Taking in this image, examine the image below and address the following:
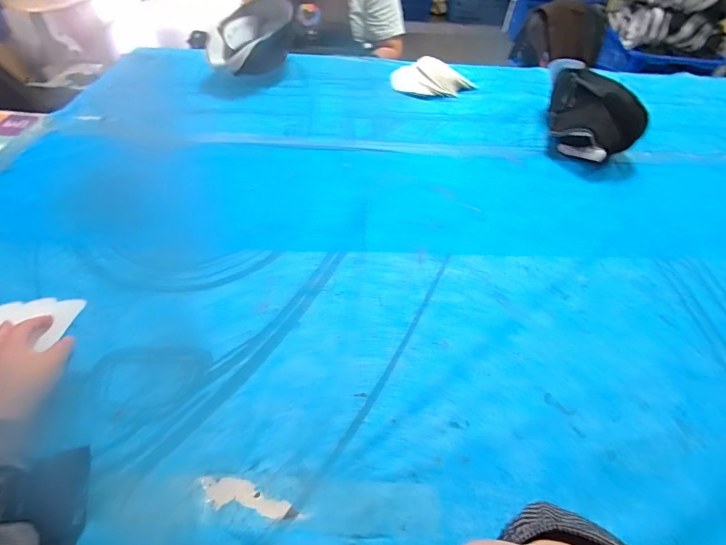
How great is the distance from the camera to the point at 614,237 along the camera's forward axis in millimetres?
654

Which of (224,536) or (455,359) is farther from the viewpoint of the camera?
(455,359)

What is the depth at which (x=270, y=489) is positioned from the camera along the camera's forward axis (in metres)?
0.382

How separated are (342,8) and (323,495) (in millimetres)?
1488

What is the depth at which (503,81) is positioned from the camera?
1.097m

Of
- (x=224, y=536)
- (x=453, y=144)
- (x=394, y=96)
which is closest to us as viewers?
(x=224, y=536)

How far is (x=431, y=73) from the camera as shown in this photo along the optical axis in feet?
3.340

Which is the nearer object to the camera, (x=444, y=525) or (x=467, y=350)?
(x=444, y=525)

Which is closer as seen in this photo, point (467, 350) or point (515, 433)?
point (515, 433)

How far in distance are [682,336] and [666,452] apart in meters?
0.185

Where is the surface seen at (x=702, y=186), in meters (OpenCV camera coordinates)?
(0.688, -0.174, 0.769)

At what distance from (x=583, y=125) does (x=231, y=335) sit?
2.538 feet

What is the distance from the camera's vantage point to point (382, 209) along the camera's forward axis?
2.201 feet

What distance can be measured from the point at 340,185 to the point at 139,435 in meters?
0.500

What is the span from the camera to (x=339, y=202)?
682 millimetres

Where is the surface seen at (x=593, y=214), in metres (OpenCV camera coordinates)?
(0.415, -0.104, 0.684)

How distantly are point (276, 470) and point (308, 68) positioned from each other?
1.042 m

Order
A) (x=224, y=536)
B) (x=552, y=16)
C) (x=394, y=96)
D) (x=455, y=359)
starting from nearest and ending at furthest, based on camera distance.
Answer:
1. (x=224, y=536)
2. (x=455, y=359)
3. (x=394, y=96)
4. (x=552, y=16)

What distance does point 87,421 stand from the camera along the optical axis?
1.360ft

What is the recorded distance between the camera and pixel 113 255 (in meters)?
0.596

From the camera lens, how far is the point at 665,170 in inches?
31.45

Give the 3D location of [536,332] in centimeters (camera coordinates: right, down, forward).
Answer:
(23.4, 8.0, 51.2)

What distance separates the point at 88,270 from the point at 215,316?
0.226 m
